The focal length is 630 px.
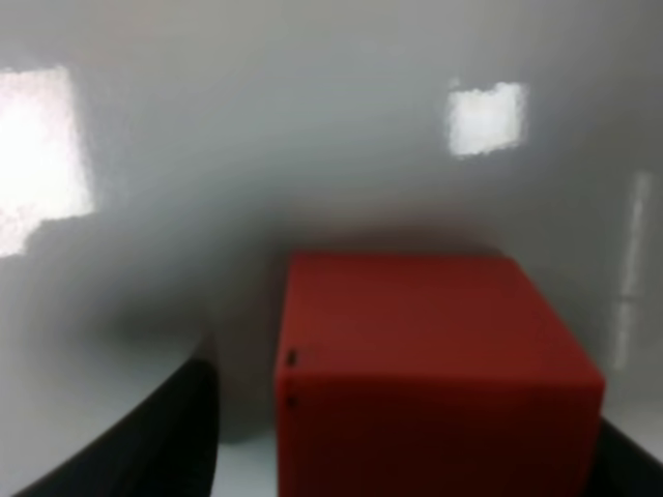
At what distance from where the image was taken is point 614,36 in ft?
0.323

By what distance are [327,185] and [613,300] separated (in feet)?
0.182

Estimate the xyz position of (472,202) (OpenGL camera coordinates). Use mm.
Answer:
(24, 7, -108)

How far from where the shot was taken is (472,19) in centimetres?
9.8

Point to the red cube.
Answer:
(436,372)

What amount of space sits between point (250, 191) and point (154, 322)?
32mm

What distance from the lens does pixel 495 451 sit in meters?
0.083

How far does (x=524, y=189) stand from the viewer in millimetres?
107

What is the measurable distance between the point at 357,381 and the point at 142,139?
0.182ft

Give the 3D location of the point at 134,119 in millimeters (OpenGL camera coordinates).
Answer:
(-32, 21, -104)

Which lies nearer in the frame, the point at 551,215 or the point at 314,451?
the point at 314,451

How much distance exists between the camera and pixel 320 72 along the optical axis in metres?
0.101

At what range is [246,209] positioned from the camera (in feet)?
0.359

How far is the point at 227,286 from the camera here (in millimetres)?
115

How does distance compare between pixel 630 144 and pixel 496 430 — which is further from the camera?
pixel 630 144

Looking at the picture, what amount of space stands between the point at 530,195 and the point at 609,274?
21 mm

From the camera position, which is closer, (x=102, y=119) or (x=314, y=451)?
(x=314, y=451)

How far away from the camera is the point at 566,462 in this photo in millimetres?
83
